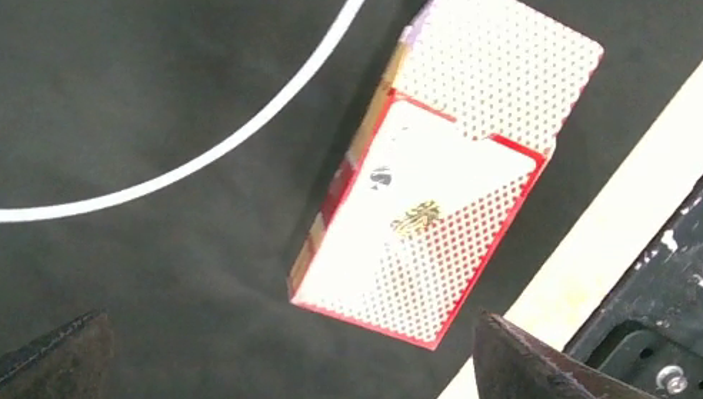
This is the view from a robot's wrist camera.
Question: Where along the depth axis is the red-backed card deck at pixel (445,179), counting from the camera? Tell me briefly.
Answer: It's roughly 8.9 in from the lens.

Question: If I'm looking through this camera, how far away is the spot at (512,199)? Tell me briefly.
Answer: That's 9.1 in.

Question: how far away is the spot at (373,283) from the camera in this shot
Tell me briefly.
Answer: That's 9.3 in.

Question: From the camera, how far is the spot at (239,69)? Tell me briefly.
Answer: Somewhere near 8.7 in.

Question: What's nearer the camera in this picture, the spot at (402,376) or the spot at (239,202)? Tell me briefly.
Answer: The spot at (239,202) is nearer.

Question: Would the spot at (455,37) be more than 10 in from the camera in this shot?
Answer: No.

Question: What is the direct line distance between the spot at (455,37) and the red-backed card deck at pixel (445,179)? Tell me briefly.
Answer: roughly 1.9 in

Question: Measure the straight-line distance from the spot at (402,376) to the spot at (532,52). Tell me briefly.
Answer: I get 6.0 in.

